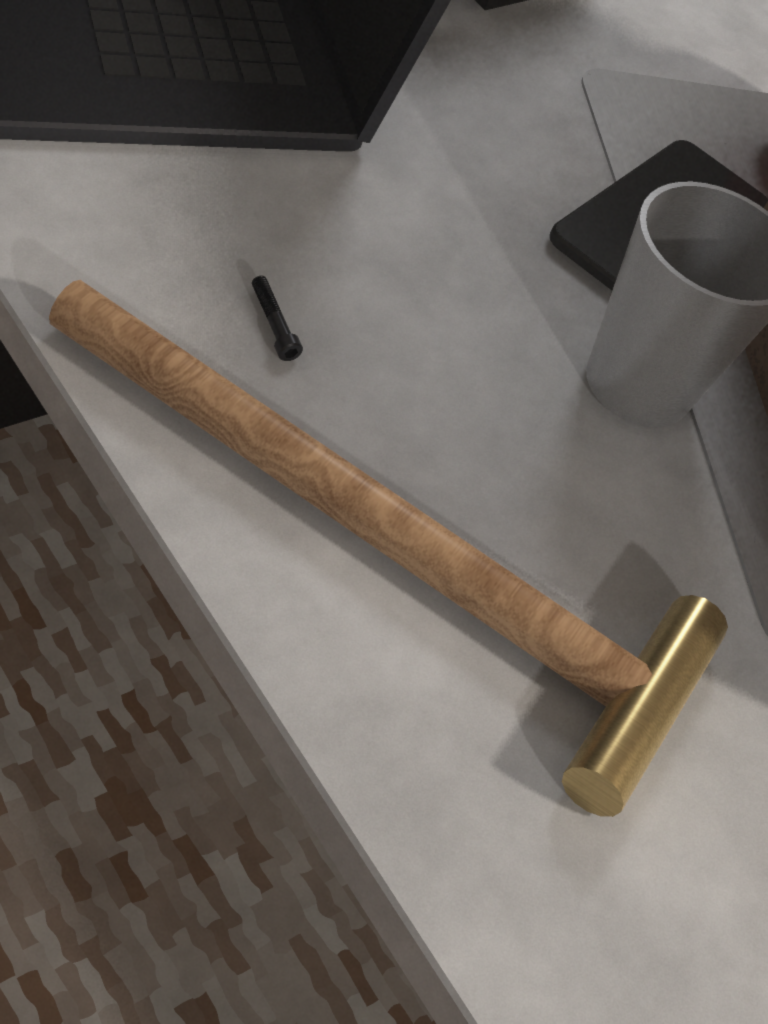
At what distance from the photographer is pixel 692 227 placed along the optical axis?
71.6cm

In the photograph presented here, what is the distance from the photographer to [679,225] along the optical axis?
714mm

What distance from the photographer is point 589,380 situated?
0.74m

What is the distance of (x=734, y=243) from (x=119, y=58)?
337mm

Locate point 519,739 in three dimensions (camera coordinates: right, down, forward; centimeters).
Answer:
(5.6, 9.4, 60.8)

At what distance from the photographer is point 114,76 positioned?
77.7 cm

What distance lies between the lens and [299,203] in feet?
2.54

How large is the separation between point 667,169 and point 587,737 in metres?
0.40

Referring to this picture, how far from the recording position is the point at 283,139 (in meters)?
0.79

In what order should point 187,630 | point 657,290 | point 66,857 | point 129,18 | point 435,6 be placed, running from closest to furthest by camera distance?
1. point 187,630
2. point 657,290
3. point 435,6
4. point 129,18
5. point 66,857

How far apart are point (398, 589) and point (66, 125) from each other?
0.993ft

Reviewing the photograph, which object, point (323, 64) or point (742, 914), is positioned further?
point (323, 64)

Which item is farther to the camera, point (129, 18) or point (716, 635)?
point (129, 18)

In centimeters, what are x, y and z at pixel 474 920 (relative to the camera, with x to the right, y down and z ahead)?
(3.4, 15.3, 55.4)

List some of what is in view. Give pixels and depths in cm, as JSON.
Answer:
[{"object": "hammer", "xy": [430, 554], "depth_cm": 62.6}]

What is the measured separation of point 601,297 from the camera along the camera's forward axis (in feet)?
2.60

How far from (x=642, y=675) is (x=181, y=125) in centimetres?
37.6

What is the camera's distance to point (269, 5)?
85.0cm
